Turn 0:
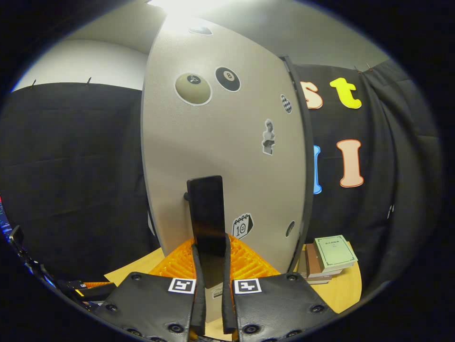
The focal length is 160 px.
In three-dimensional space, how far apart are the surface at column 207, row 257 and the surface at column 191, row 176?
0.091m
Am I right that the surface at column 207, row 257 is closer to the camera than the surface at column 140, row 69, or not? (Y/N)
Y
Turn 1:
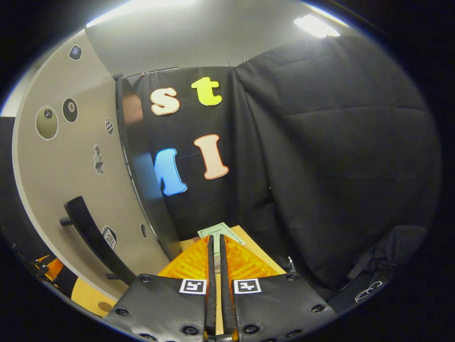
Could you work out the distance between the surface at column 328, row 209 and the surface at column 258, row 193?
0.491m
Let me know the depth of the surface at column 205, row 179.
0.933m
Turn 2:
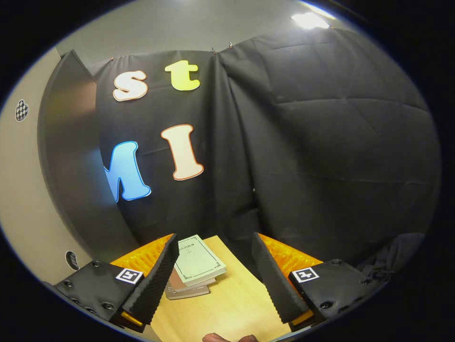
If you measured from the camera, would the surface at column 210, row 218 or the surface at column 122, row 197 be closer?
The surface at column 122, row 197
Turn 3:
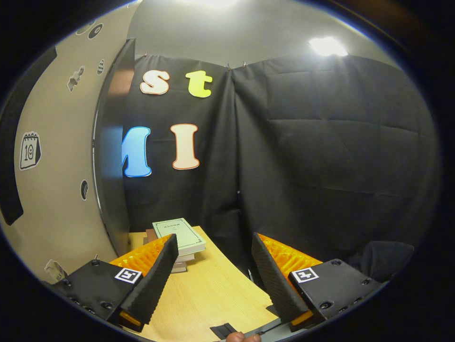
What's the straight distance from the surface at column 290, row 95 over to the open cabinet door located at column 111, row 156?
0.940m
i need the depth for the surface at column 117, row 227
0.326m
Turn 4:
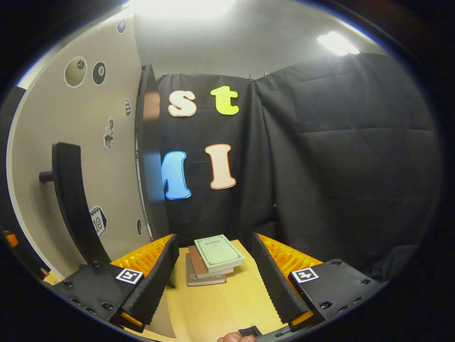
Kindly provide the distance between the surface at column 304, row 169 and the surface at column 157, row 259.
0.888m
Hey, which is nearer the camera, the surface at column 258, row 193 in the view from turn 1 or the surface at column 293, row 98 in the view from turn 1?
The surface at column 293, row 98 in the view from turn 1
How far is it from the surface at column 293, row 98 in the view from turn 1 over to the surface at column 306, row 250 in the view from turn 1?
1.114m
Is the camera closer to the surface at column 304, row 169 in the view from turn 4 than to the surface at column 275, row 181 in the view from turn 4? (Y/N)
Y
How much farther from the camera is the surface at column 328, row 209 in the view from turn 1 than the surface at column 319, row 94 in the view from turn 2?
0.235m
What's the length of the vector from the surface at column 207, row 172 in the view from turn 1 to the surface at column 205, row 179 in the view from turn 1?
0.055m
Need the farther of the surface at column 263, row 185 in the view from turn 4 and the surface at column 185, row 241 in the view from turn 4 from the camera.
The surface at column 263, row 185 in the view from turn 4
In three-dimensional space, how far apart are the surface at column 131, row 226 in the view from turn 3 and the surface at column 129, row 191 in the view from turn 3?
0.232m
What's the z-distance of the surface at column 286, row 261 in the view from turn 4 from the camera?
0.088m
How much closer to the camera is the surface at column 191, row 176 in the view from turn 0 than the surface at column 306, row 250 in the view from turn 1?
0.681m
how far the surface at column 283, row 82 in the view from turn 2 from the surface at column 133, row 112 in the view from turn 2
0.742m
